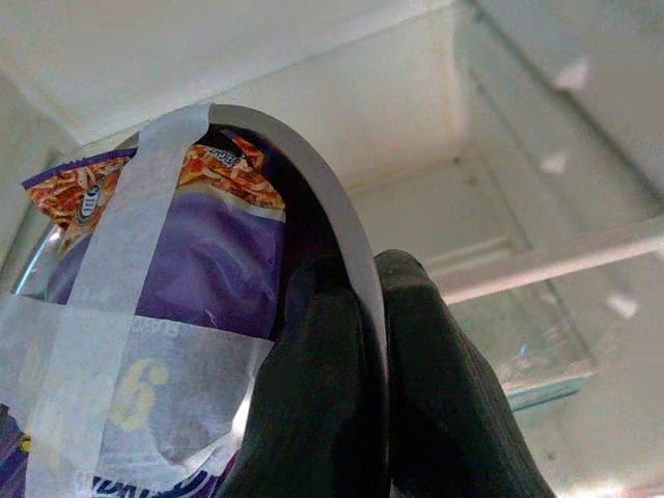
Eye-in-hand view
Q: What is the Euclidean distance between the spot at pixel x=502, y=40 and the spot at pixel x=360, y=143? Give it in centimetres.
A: 17.0 centimetres.
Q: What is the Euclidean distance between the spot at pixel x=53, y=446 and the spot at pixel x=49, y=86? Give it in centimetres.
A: 32.4 centimetres.
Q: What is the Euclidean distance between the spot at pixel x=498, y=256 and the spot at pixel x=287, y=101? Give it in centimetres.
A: 24.0 centimetres.
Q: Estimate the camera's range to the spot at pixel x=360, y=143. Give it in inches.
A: 15.9 inches.
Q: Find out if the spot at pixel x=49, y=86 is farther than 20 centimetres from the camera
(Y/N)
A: Y.
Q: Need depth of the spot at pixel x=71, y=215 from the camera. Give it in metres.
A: 0.138 metres.
